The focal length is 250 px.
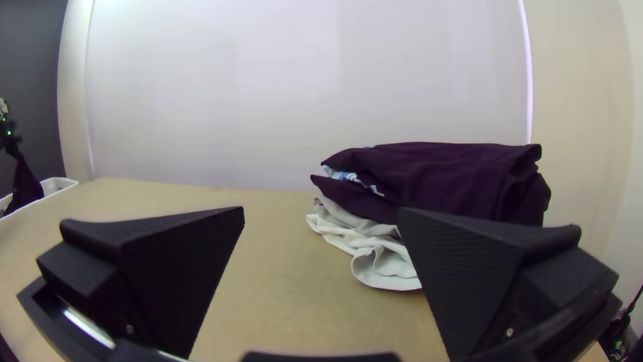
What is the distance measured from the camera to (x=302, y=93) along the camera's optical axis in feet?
2.083

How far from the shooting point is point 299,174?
2.307 feet

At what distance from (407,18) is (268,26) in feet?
1.292

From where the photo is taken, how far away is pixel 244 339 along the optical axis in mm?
198

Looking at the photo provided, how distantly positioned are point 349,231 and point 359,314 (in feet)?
0.439

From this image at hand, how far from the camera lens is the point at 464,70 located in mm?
551

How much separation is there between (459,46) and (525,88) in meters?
0.270

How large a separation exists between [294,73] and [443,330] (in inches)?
25.99

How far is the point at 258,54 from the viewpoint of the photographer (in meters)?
0.614

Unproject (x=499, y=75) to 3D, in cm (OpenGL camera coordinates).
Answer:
(52.8, 29.0, -53.5)

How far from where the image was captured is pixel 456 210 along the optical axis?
22.3 cm

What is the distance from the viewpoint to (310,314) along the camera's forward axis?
235 millimetres

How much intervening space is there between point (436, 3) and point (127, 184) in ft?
3.578

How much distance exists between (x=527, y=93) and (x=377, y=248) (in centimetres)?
71.0

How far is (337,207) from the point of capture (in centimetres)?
36.4

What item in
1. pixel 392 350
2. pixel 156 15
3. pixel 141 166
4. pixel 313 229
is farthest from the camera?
pixel 141 166

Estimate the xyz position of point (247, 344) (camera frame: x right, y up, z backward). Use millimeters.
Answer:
(-70, -160, -193)

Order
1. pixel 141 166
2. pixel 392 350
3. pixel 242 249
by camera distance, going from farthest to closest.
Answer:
pixel 141 166
pixel 242 249
pixel 392 350

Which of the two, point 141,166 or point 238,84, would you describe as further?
point 141,166

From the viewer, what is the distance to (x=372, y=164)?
315 mm

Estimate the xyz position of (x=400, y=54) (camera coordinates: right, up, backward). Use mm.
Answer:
(210, 330, -566)

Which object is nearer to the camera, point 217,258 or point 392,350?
point 217,258

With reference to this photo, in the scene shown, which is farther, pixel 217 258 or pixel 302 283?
pixel 302 283
